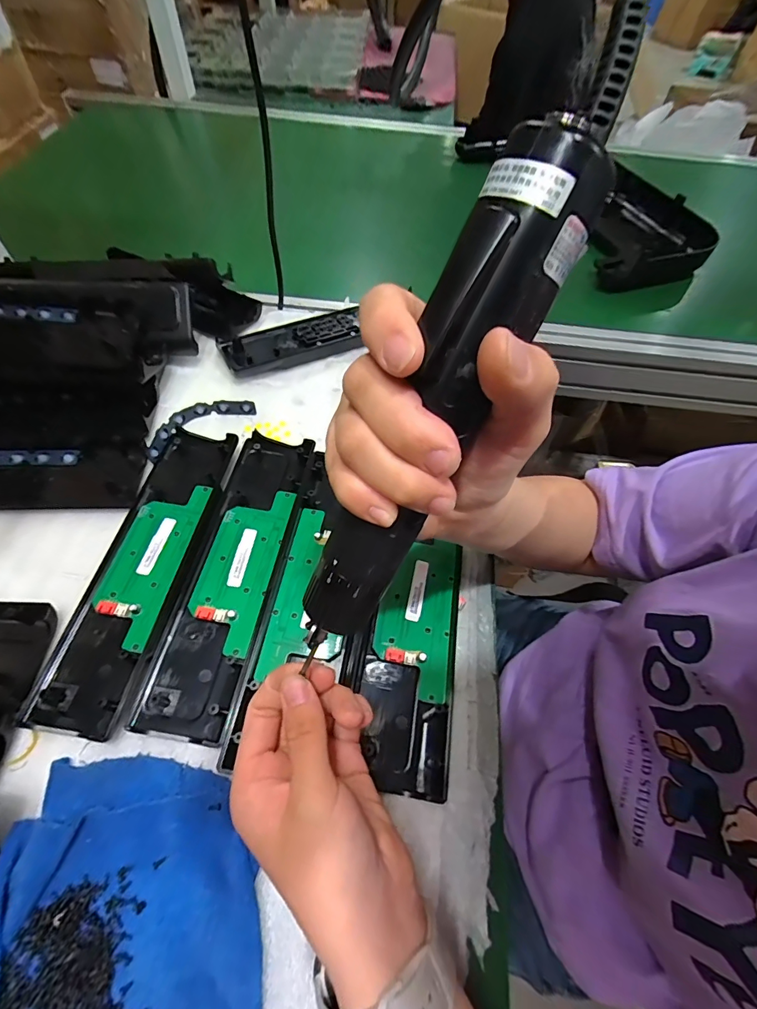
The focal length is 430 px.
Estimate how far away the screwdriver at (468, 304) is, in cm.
16.1
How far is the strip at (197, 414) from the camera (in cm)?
41.2
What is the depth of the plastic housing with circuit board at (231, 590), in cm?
33.0
